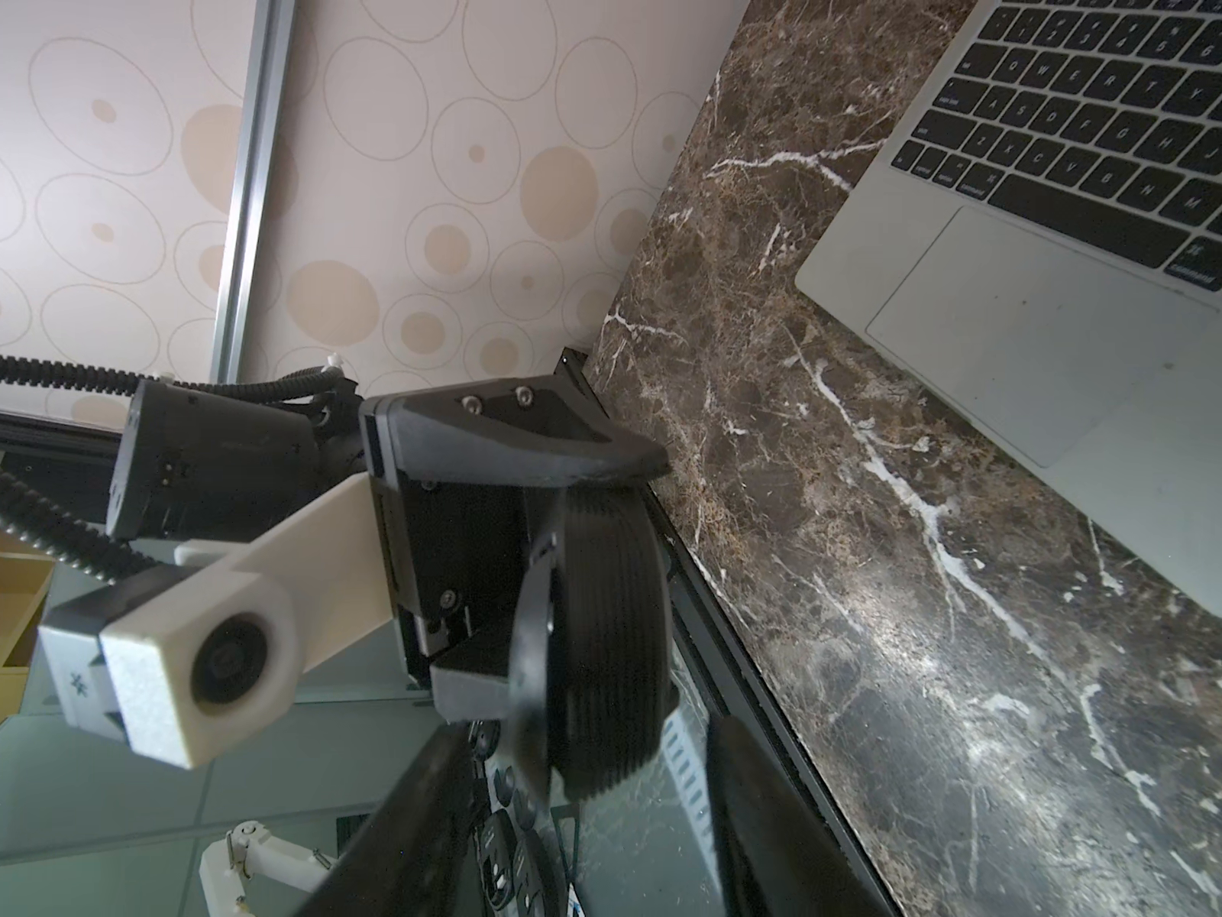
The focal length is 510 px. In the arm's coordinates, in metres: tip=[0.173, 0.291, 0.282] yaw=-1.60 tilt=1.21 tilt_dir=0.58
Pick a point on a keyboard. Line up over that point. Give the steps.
Keyboard: pixel (1126, 122)
Going straight down, the gripper lands at: (1092, 723)
Offset right in the picture: about 0.093 m
Offset up in the picture: about 0.250 m
Picture right, in the arm's axes = (cos(yaw), sin(yaw)) = (cos(-1.60), sin(-1.60)) = (-0.029, -1.000)
Picture up, in the arm's axes = (-sin(yaw), cos(yaw)) = (1.000, -0.029)
Move = offset right * picture right + offset up * picture up = 0.093 * (-0.029, -1.000) + 0.250 * (1.000, -0.029) = (0.247, -0.100) m
New position = tip + move = (0.173, 0.291) + (0.247, -0.100) = (0.420, 0.191) m
Length of the move = sqrt(0.247^2 + (-0.100)^2) = 0.266 m
Lined up before the move (within 0.02 m)? 0.266 >= 0.02, so no
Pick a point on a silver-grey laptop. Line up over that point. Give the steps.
Silver-grey laptop: pixel (1071, 250)
Going straight down, the gripper lands at: (1092, 723)
Offset right in the picture: about 0.057 m, after correcting for the viewing angle (in raw pixels, the point is left of the landing spot)
Offset up in the picture: about 0.205 m
Picture right, in the arm's axes = (cos(yaw), sin(yaw)) = (cos(-1.60), sin(-1.60)) = (-0.029, -1.000)
Picture up, in the arm's axes = (-sin(yaw), cos(yaw)) = (1.000, -0.029)
Move = offset right * picture right + offset up * picture up = 0.057 * (-0.029, -1.000) + 0.205 * (1.000, -0.029) = (0.203, -0.063) m
New position = tip + move = (0.173, 0.291) + (0.203, -0.063) = (0.376, 0.228) m
Length of the move = sqrt(0.203^2 + (-0.063)^2) = 0.213 m
Lined up before the move (within 0.02 m)? 0.213 >= 0.02, so no
